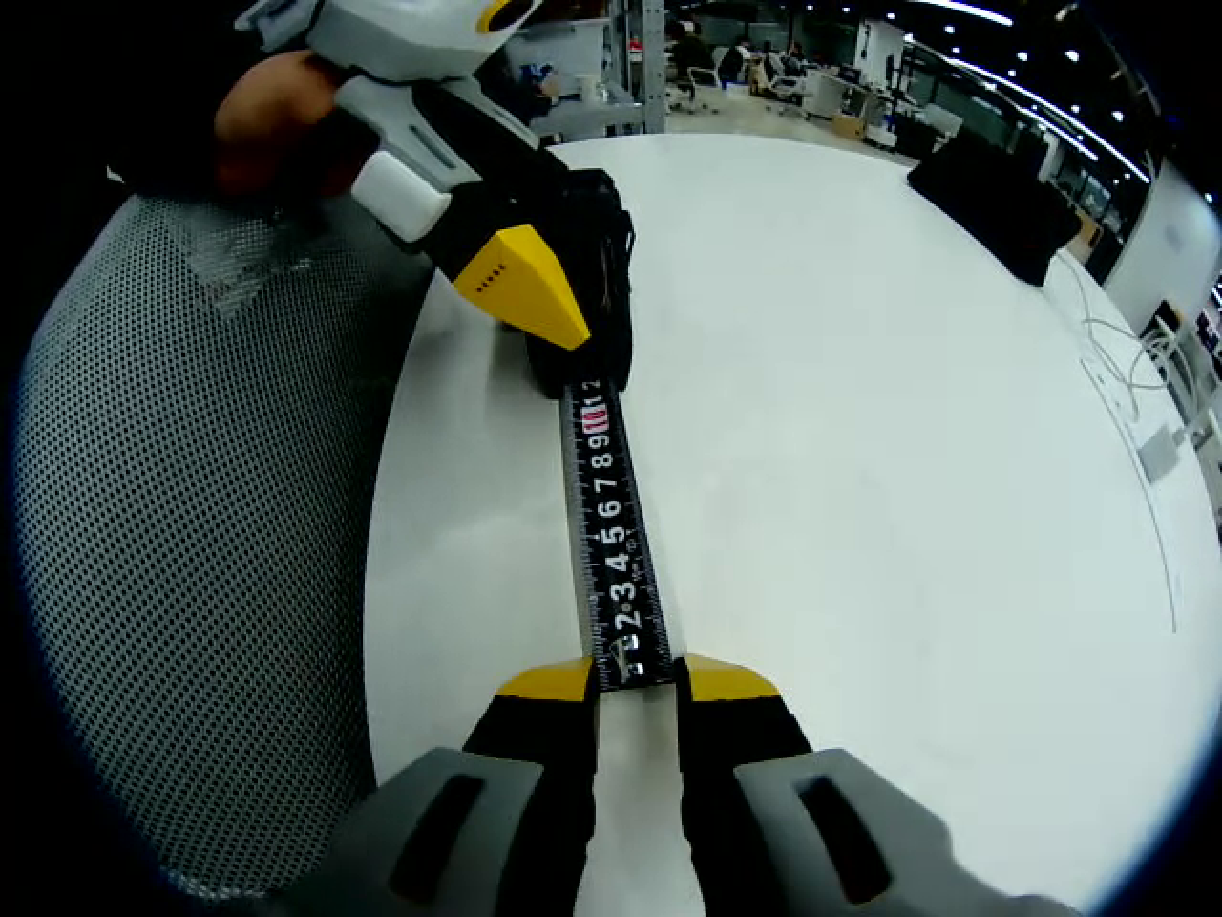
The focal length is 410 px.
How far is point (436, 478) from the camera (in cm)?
16.4
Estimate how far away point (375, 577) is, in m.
0.14
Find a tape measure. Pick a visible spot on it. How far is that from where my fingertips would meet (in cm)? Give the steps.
Where the fingertips would meet: pixel (639, 655), depth ≈ 12.5 cm
Tape measure: pixel (625, 625), depth ≈ 11.9 cm
Ahead = object depth - fingertip depth = 11.9 - 12.5 = -0.6 cm
Right of the fingertips ≈ -0.5 cm
Down from the fingertips ≈ -1.4 cm
Distance = √(ahead² + right² + down²) = √((-0.6)² + (-0.5)² + (-1.4)²) = 1.6 cm
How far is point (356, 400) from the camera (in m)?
0.18
